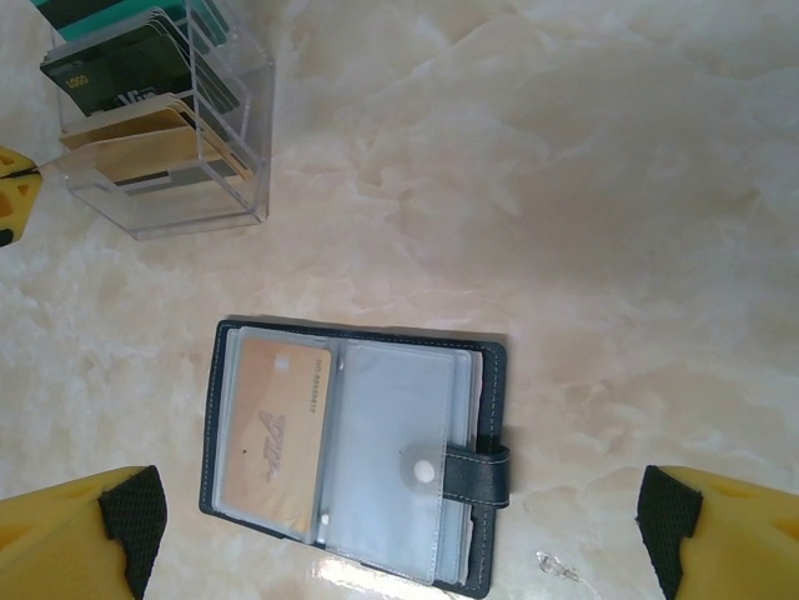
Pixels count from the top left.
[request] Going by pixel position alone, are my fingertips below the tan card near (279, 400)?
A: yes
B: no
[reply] A: yes
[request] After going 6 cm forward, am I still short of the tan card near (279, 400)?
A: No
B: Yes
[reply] B: Yes
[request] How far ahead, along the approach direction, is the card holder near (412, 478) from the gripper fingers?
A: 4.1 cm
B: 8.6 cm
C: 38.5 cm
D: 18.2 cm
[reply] B: 8.6 cm
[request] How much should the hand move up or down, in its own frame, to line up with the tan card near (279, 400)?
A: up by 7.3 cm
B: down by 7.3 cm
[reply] B: down by 7.3 cm
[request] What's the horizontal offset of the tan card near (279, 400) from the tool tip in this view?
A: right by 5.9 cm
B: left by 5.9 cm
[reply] B: left by 5.9 cm
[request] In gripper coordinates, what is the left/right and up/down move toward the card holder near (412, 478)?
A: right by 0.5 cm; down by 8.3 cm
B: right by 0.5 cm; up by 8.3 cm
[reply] A: right by 0.5 cm; down by 8.3 cm
